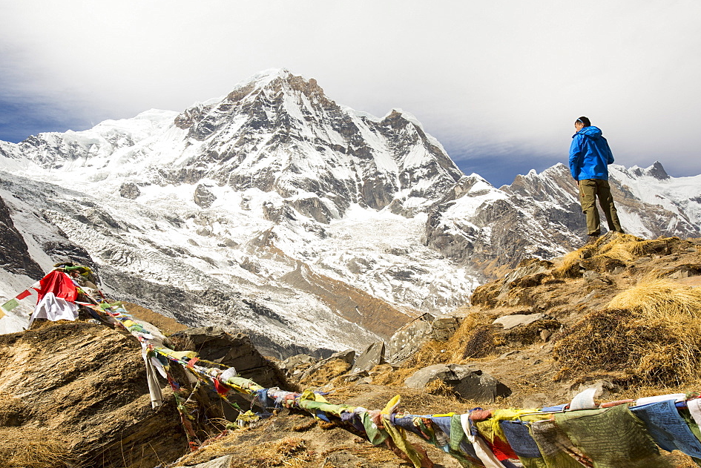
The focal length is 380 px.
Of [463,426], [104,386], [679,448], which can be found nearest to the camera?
[679,448]

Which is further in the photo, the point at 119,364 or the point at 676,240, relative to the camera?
the point at 676,240

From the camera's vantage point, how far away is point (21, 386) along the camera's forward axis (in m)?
4.12

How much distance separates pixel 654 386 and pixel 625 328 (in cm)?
102

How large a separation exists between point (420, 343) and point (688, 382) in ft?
26.4

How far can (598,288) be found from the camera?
7546mm

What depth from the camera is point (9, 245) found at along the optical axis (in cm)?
5822

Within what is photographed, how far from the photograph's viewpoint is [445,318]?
10535mm

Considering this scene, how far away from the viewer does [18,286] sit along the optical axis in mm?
49335

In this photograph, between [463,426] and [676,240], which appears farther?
[676,240]

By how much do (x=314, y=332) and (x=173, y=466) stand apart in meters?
77.7

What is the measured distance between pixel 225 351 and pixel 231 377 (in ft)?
16.9

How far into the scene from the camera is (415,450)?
2779 millimetres

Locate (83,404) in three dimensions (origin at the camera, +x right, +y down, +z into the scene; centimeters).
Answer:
(-277, 178, 402)

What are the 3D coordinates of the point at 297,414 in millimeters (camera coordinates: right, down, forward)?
(-571, 1936, 4103)

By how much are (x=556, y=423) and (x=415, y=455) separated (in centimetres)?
126

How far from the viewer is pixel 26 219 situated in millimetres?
75584

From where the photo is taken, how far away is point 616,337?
15.3 ft

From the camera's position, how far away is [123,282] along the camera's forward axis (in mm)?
73656

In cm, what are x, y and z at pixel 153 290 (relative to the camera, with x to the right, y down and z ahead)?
(-3788, 1087, 7399)

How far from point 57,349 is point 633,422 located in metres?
5.68

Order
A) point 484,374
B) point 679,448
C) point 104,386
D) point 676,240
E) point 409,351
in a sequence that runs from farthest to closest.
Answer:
point 409,351, point 676,240, point 484,374, point 104,386, point 679,448

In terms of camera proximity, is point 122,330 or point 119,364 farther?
point 122,330
